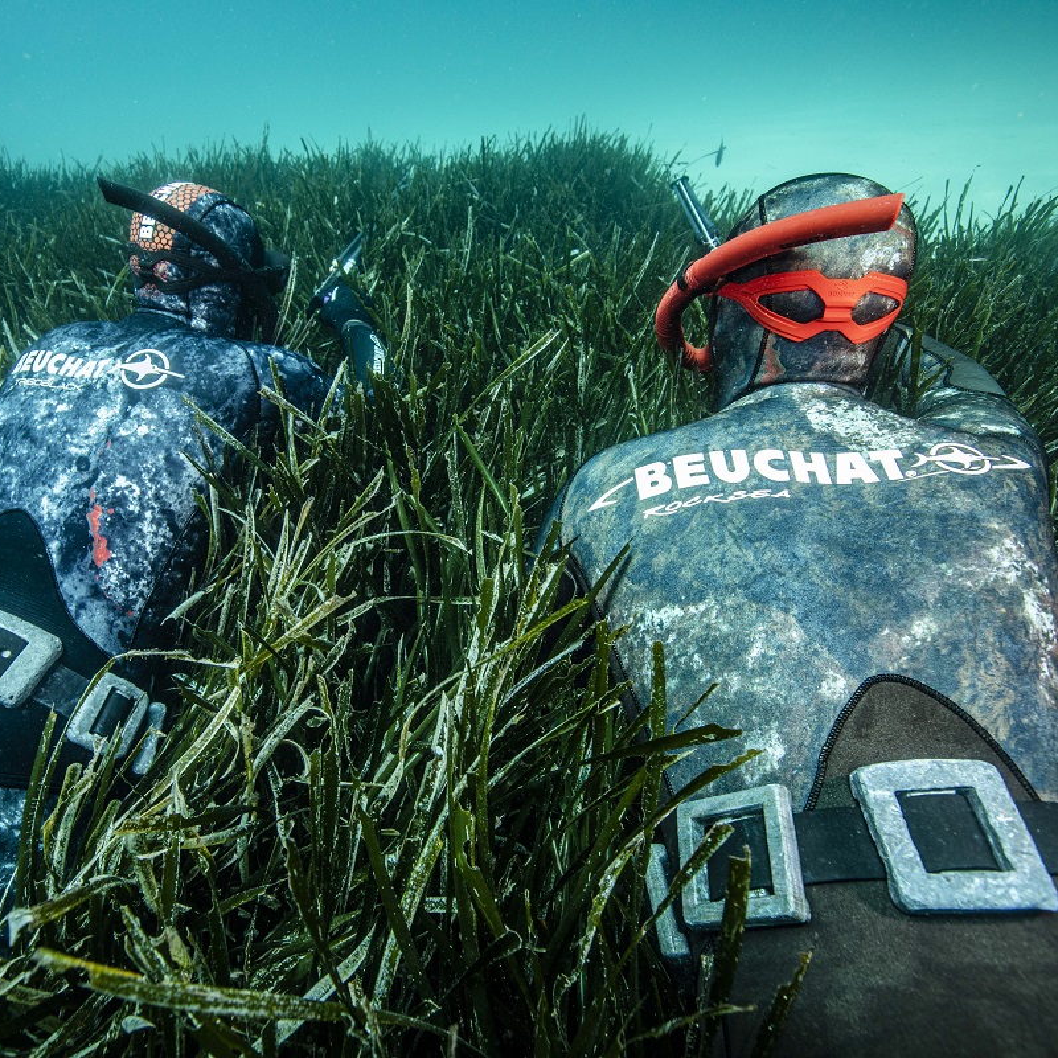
Distance from the black rubber weight belt near 934,840 to the beuchat swordfish logo near 790,474 in inches? Format: JSON
Answer:
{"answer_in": 11.7}
As seen in the photo, which lies farther from the camera: the beuchat swordfish logo near 790,474 or the black rubber weight belt near 934,840? Format: JSON
Answer:
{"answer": "beuchat swordfish logo"}
How far is the surface at 65,419 from me, looking through this camera in inches? Format: JSON
Answer:
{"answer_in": 31.3}
